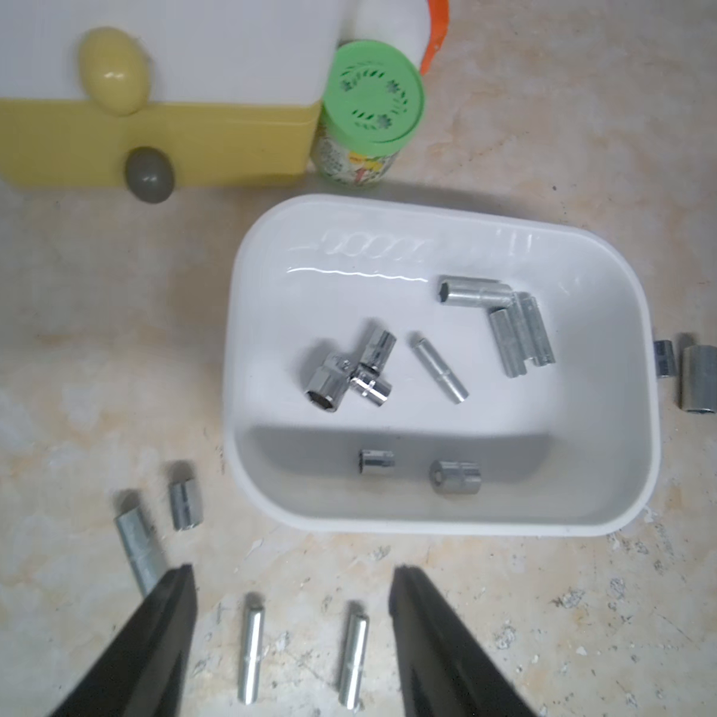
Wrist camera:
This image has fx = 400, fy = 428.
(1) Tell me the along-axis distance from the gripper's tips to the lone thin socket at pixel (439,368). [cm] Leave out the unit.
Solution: 17.9
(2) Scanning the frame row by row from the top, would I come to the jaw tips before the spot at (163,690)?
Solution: yes
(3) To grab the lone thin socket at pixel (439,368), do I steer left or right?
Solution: right
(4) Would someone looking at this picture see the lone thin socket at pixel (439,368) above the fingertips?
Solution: yes
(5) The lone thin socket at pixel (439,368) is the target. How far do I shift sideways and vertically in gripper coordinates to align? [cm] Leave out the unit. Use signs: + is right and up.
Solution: 9.3, -4.1
